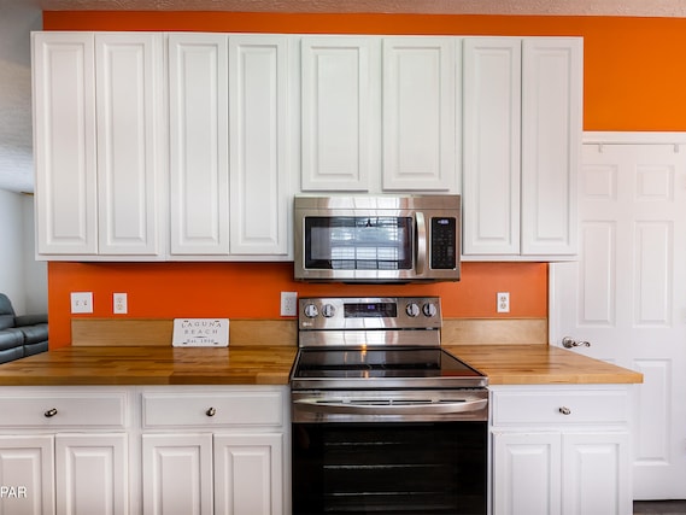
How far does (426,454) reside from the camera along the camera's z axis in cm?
166

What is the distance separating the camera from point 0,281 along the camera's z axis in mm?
6779

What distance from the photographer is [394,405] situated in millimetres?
1627

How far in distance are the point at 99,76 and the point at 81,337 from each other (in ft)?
4.39

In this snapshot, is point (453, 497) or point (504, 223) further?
point (504, 223)

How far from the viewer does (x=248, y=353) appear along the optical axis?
6.66 feet

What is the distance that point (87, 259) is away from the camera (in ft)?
6.38

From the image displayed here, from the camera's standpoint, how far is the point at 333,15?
2.30 meters

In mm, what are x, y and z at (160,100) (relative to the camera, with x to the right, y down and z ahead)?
(-857, -737, 1939)

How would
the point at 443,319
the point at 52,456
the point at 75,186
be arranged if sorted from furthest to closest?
the point at 443,319
the point at 75,186
the point at 52,456

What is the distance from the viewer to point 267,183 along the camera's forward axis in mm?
1968

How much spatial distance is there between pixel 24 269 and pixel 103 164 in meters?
7.22

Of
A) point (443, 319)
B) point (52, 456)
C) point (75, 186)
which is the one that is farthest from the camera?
point (443, 319)

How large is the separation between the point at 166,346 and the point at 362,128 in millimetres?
1516

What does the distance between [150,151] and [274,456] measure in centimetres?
146

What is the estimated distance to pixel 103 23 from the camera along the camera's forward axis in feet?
7.29

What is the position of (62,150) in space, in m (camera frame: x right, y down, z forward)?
(-1.31, -0.50, 1.91)

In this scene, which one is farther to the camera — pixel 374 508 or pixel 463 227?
pixel 463 227

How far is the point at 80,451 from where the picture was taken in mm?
1621

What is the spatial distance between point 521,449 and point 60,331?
2.35 metres

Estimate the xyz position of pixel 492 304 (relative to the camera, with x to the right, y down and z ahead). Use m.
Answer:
(0.83, 0.26, 2.36)

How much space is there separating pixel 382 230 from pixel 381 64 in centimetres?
80
